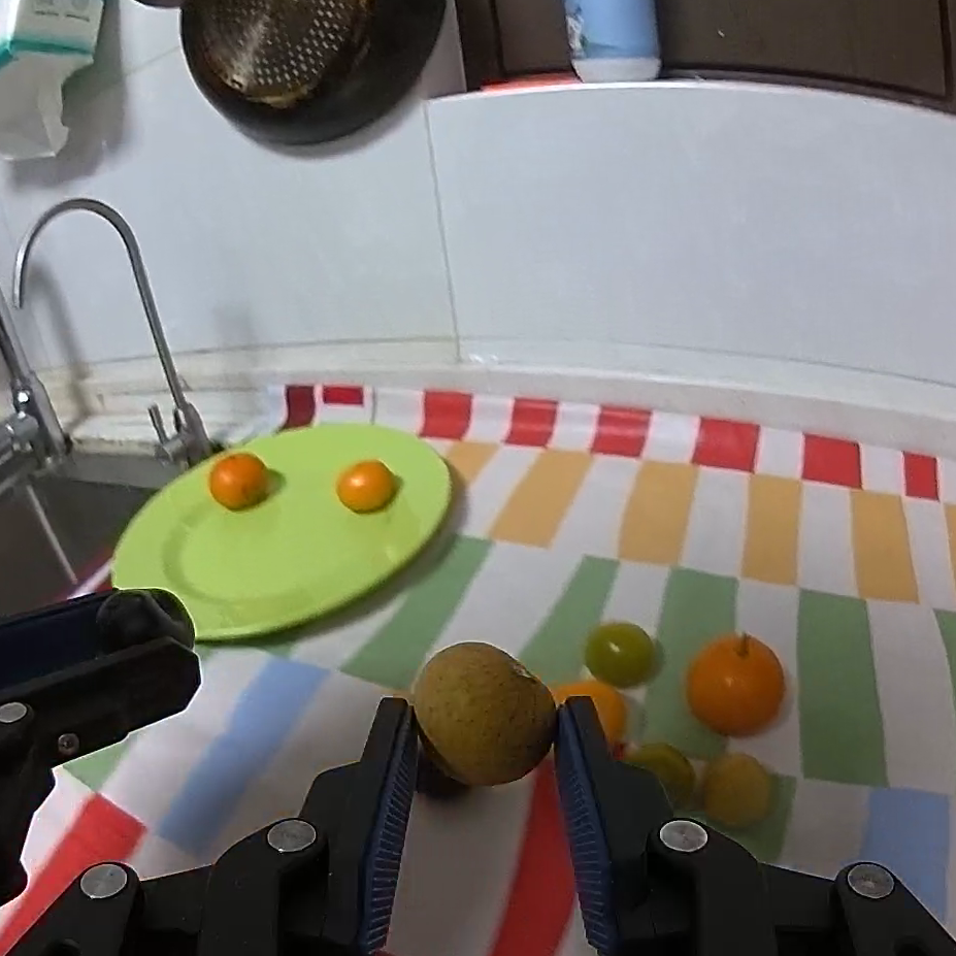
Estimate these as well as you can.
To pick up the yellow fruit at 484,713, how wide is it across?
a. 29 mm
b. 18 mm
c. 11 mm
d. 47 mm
a.
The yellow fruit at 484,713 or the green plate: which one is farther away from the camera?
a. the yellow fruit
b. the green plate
b.
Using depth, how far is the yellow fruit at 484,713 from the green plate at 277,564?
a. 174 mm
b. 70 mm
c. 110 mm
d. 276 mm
d.
